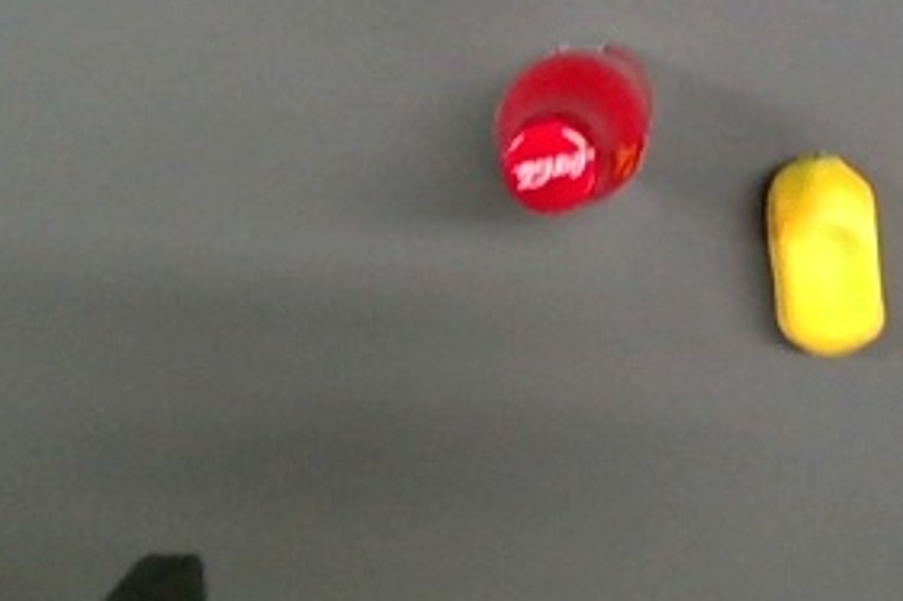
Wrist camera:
Hey, how wide's the red cap?
(a) 7.6cm
(b) 2.6cm
(c) 5.3cm
(d) 3.7cm
Answer:
(b) 2.6cm
Where along the depth axis is the red cap, counting from the camera?
(a) 65.3cm
(b) 34.1cm
(c) 17.8cm
Answer:
(b) 34.1cm
